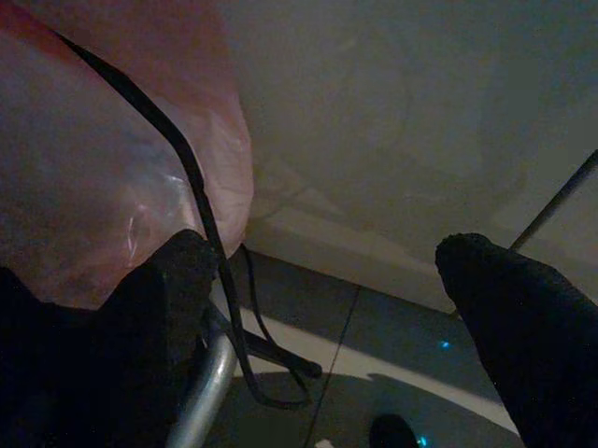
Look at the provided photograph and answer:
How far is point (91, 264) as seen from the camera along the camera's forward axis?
6.92 inches

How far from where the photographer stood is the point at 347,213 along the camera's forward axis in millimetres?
462

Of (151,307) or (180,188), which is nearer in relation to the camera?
(151,307)

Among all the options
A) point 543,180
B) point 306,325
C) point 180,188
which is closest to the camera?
point 180,188

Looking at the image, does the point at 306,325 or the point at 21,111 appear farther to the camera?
the point at 306,325

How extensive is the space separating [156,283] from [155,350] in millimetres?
13

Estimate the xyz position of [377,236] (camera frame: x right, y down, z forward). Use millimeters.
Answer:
(102, 11, 496)

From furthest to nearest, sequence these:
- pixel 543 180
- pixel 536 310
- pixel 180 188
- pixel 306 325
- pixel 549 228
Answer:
pixel 306 325, pixel 549 228, pixel 543 180, pixel 180 188, pixel 536 310

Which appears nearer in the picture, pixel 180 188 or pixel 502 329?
pixel 502 329

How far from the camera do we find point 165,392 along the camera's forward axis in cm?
6.5

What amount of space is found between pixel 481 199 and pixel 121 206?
0.284 m

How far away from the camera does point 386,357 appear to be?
1.961 feet

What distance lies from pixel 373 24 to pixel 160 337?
0.715ft

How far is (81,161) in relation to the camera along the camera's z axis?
16.0 cm

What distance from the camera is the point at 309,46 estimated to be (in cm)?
25.1

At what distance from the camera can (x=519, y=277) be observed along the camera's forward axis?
7.4 cm

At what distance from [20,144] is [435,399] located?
0.603 metres

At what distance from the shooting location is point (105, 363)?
0.061 meters

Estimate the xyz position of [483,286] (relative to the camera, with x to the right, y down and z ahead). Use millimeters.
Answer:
(41, 13, 84)

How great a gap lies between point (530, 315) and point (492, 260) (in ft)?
0.053

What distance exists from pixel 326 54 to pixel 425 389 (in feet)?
1.695

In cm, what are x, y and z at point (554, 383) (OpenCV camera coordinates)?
(4.2, 2.5, 6.2)

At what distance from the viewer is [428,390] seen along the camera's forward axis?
0.573 metres
